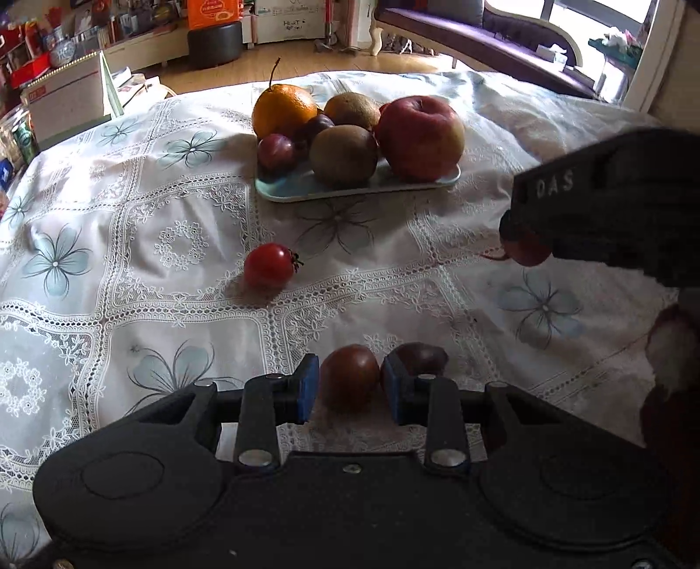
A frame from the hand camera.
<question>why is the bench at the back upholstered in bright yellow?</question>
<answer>It isn't yellow, the bench seat is purple.</answer>
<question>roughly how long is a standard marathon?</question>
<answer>A marathon is about 42.2 km long.</answer>
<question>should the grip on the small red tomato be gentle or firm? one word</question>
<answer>Gentle</answer>
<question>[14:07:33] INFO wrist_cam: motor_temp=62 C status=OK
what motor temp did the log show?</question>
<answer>62 C</answer>
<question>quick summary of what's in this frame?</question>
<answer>A black gripper is closing around a small dark reddish fruit on a floral lace-patterned tablecloth, with a plate of mixed fruit behind it and a room in the background.</answer>
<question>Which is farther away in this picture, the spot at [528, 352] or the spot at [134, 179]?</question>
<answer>the spot at [134, 179]</answer>
